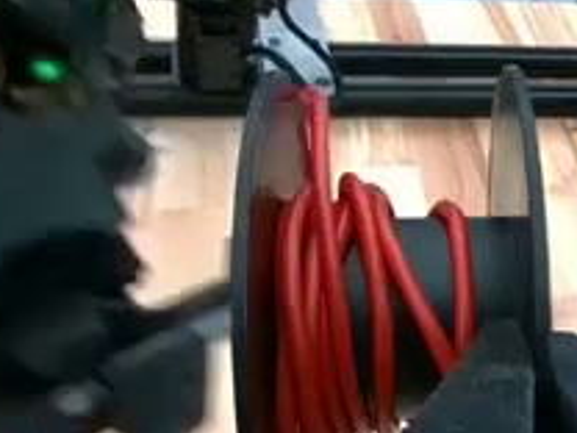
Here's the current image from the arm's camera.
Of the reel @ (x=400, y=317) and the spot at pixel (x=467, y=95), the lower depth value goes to the reel @ (x=400, y=317).
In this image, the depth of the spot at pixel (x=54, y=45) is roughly 29 cm.
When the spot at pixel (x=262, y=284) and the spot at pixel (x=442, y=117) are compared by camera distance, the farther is the spot at pixel (x=442, y=117).
